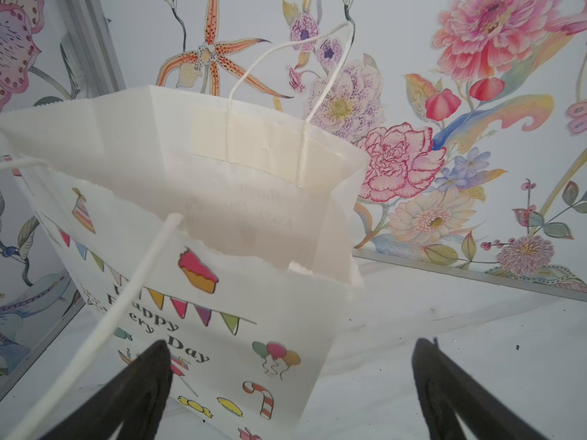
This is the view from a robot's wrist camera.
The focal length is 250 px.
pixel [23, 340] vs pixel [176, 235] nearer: pixel [176, 235]
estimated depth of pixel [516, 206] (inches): 16.2
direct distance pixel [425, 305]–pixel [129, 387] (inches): 16.7
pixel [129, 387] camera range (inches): 2.9
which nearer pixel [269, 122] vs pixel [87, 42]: pixel [269, 122]
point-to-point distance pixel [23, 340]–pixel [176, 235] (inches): 16.7
